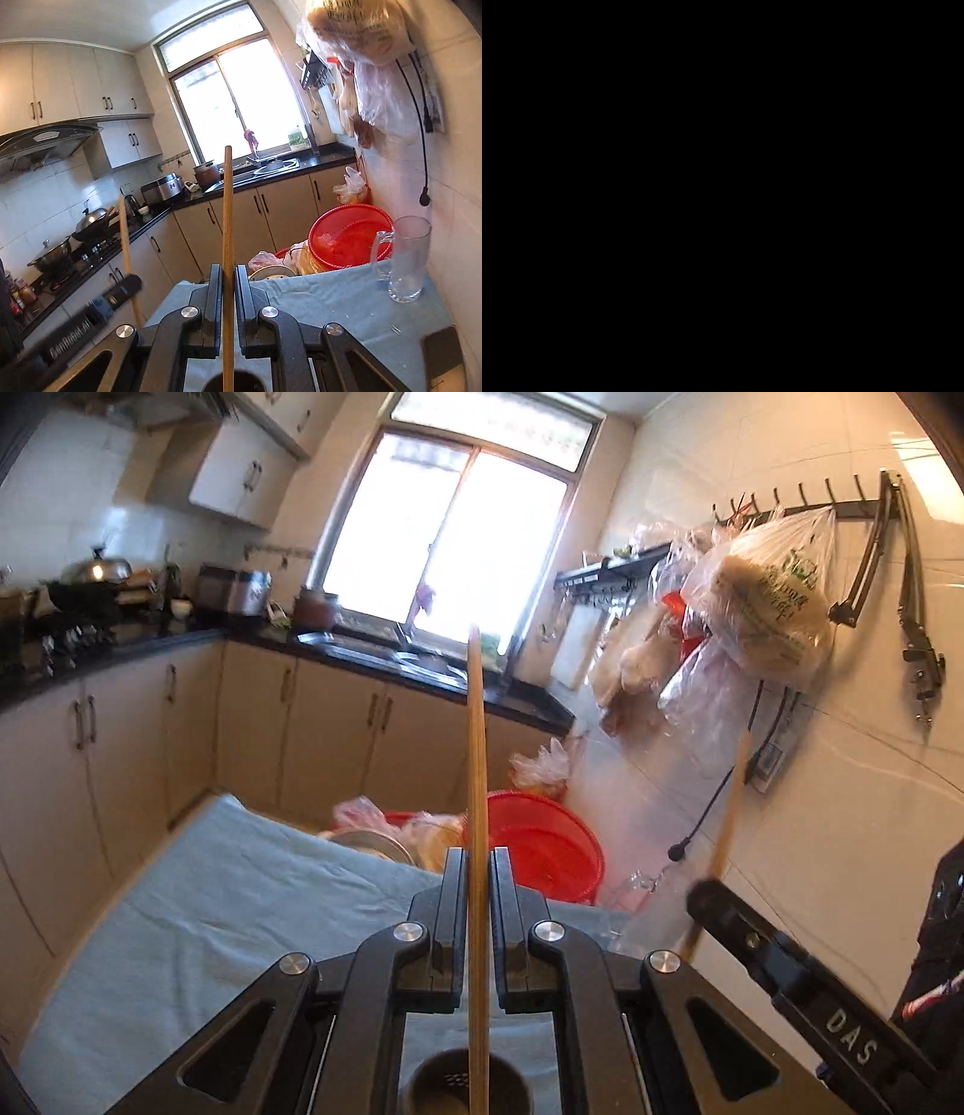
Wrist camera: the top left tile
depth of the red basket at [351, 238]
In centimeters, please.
approx. 77.3 centimeters
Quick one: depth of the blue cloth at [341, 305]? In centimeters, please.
approx. 34.3 centimeters
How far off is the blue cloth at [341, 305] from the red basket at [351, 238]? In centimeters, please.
approx. 50.4 centimeters
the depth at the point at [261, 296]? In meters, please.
approx. 0.089 meters
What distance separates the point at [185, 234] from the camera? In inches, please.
approx. 65.9 inches
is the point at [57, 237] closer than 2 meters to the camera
yes
